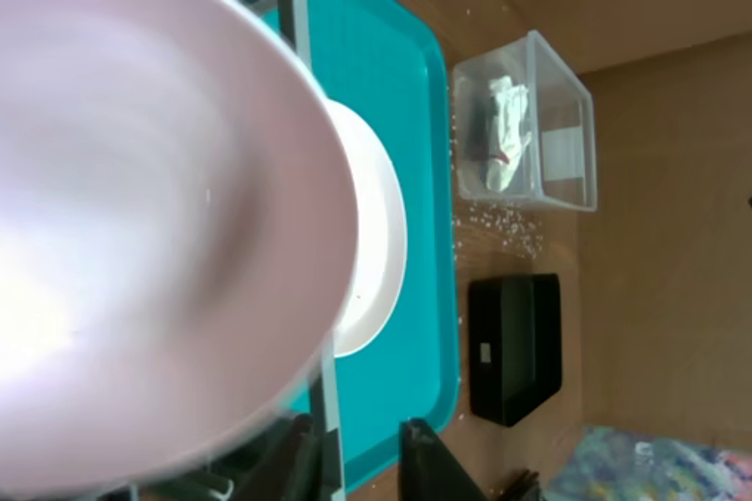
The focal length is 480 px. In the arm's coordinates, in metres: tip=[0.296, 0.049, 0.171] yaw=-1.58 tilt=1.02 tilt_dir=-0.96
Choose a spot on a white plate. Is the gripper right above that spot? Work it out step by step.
White plate: pixel (378, 263)
Spot straight below the gripper: (22, 356)
Offset right in the picture ≈ 0.261 m
Offset up in the picture ≈ 0.056 m
Picture right, in the arm's axes = (cos(yaw), sin(yaw)) = (cos(-1.58), sin(-1.58)) = (-0.009, -1.000)
Picture up, in the arm's axes = (-sin(yaw), cos(yaw)) = (1.000, -0.009)
Move = offset right × picture right + offset up × picture up = 0.261 × (-0.009, -1.000) + 0.056 × (1.000, -0.009) = (0.054, -0.262) m
Target = tip + move = (0.296, 0.049) + (0.054, -0.262) = (0.350, -0.213) m
Length of the move = √(0.054² + (-0.262)²) = 0.268 m
Lined up (within 0.02 m)? 0.268 ≥ 0.02, so no
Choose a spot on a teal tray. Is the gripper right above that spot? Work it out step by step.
Teal tray: pixel (378, 67)
Spot straight below the gripper: (22, 356)
Offset right in the picture ≈ 0.270 m
Offset up in the picture ≈ 0.236 m
Picture right, in the arm's axes = (cos(yaw), sin(yaw)) = (cos(-1.58), sin(-1.58)) = (-0.009, -1.000)
Picture up, in the arm's axes = (-sin(yaw), cos(yaw)) = (1.000, -0.009)
Move = offset right × picture right + offset up × picture up = 0.270 × (-0.009, -1.000) + 0.236 × (1.000, -0.009) = (0.234, -0.272) m
Target = tip + move = (0.296, 0.049) + (0.234, -0.272) = (0.530, -0.223) m
Length of the move = √(0.234² + (-0.272)²) = 0.359 m
Lined up (within 0.02 m)? 0.359 ≥ 0.02, so no
